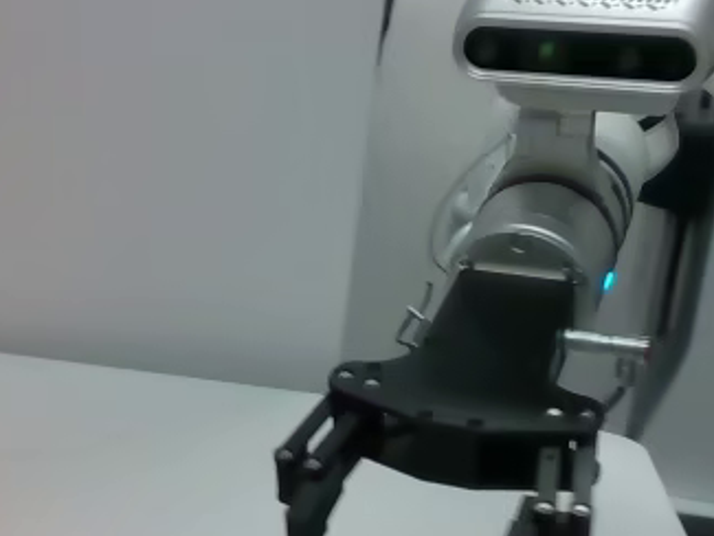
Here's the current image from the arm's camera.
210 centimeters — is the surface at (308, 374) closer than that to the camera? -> yes
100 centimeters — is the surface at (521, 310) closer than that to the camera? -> yes
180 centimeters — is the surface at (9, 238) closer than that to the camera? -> yes
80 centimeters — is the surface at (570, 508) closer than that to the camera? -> yes
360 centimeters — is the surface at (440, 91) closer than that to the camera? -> yes
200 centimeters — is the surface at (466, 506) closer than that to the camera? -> yes
